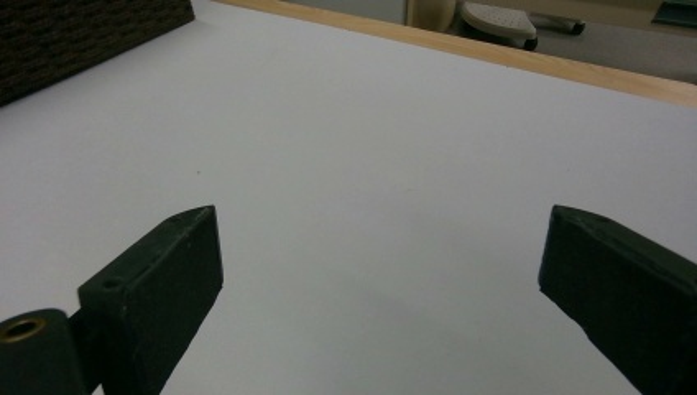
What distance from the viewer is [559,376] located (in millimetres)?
169

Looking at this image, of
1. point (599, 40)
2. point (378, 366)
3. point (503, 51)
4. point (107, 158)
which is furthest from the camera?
point (599, 40)

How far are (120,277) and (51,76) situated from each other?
1.445 feet

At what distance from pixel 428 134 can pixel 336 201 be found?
10.7cm

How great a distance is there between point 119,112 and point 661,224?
0.450m

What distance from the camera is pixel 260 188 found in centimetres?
26.6

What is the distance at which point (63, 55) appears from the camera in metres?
0.378

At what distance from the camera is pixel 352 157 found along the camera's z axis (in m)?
0.286

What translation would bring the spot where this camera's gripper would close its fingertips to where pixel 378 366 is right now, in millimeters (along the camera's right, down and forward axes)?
(6, 77, 63)

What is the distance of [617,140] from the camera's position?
287 mm

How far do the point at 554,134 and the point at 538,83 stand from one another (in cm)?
8.4

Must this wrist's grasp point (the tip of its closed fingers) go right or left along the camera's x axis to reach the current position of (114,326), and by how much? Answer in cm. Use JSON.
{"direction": "left", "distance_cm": 4.8}

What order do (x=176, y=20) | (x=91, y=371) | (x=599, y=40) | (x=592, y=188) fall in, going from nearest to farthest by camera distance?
1. (x=91, y=371)
2. (x=592, y=188)
3. (x=176, y=20)
4. (x=599, y=40)

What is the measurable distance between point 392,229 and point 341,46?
0.911 ft

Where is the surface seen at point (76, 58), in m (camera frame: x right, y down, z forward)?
(-0.298, -0.152, 0.390)

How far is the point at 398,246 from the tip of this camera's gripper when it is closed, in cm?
11.7

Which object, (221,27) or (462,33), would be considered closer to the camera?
(221,27)

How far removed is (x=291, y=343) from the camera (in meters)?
0.186

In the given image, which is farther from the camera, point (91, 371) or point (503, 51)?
point (503, 51)

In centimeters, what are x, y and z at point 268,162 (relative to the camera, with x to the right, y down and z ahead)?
(-6.3, -2.8, 28.6)

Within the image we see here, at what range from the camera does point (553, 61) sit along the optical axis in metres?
0.418

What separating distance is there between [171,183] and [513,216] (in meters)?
0.249

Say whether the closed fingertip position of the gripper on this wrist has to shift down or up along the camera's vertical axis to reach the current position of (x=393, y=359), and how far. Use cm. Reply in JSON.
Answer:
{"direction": "down", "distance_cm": 7.4}

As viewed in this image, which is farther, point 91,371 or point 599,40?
point 599,40

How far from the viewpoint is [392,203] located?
251 mm

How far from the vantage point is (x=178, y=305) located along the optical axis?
0.073 m

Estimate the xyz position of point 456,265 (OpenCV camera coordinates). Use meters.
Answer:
(0.065, 0.041, 0.214)
